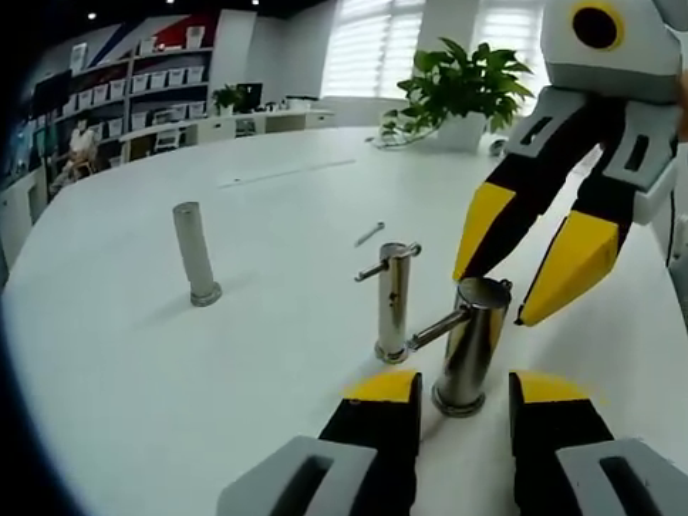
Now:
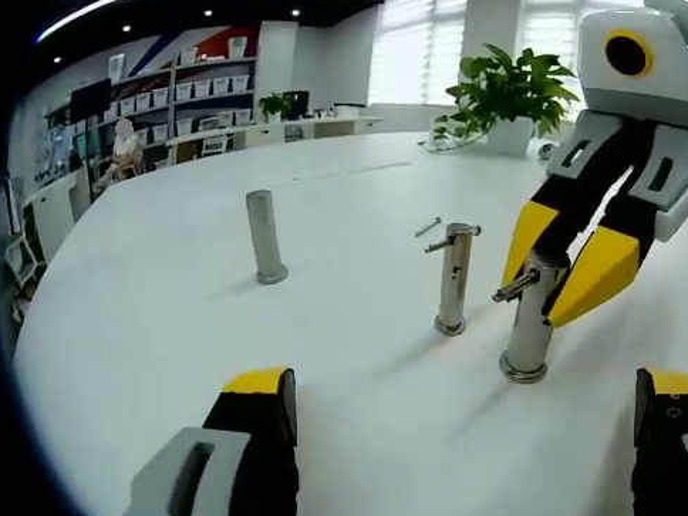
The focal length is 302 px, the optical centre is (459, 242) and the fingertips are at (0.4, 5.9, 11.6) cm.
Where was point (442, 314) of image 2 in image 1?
[382, 341]
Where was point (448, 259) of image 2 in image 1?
[384, 285]
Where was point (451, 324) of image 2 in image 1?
[392, 352]
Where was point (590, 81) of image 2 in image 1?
[554, 56]
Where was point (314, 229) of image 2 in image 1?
[252, 238]
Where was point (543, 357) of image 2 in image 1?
[479, 388]
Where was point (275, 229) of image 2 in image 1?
[205, 245]
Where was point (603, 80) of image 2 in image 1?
[568, 54]
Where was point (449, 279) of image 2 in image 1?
[387, 306]
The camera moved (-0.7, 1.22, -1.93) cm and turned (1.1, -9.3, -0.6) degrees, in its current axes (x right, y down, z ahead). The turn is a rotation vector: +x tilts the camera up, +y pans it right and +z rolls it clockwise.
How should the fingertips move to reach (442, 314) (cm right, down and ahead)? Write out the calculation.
In image 1: (382, 341)
Lens distortion: too large to triangulate
Depth ≈ 16.7 cm
Right of the camera = (x − centre x) × depth / focal length = (442 − 459) × 16.7 / 302 = -0.9 cm
Down from the camera = (y − centre y) × depth / focal length = (314 − 242) × 16.7 / 302 = 4.0 cm
Offset = (right, down, depth) − fingertips = (-0.9, 4.0, 16.7) − (0.4, 5.9, 11.6) = (-1.3, -1.9, 5.1) cm
Is that point where the fingertips would close? no
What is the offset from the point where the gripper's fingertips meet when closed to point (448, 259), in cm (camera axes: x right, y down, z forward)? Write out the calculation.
In image 1: (384, 285)
Lens distortion: small
Without the rotation = (384, 285) rotated by (-1.1, 9.3, 0.6) degrees = (434, 289)
Disparity in y = 289 − 259 = 30 px
Pixels from centre = 289 − 242 = 47 px
Depth = (focal length × move down − pixels from centre × move ahead) / disparity = (302 × 1.22 − 47 × (-1.93)) / 30 = (368.44 − (-90.71)) / 30 = 459.15 / 30 = 15.3 cm
Right of the camera = (x − centre x) × depth / focal length = (448 − 459) × 15.3 / 302 = -0.6 cm
Down from the camera = (y − centre y) × depth / focal length = (259 − 242) × 15.3 / 302 = 0.9 cm
Offset = (right, down, depth) − fingertips = (-0.6, 0.9, 15.3) − (0.4, 5.9, 11.6) = (-1.0, -5.0, 3.7) cm
Is that point where the fingertips would close? no
